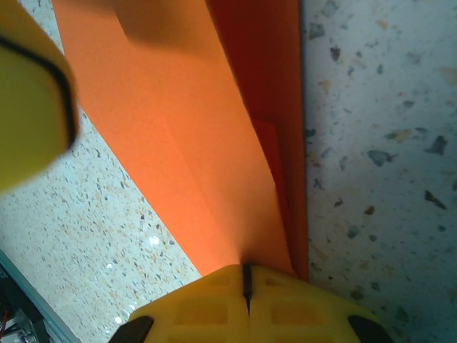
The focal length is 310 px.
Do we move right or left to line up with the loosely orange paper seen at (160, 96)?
Confirmed: left.
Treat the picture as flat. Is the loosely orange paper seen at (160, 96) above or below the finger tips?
In the picture, the loosely orange paper seen at (160, 96) is above the finger tips.
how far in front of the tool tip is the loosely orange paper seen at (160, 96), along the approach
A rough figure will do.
The loosely orange paper seen at (160, 96): 0.02 metres.
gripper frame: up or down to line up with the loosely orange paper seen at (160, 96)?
Move up.
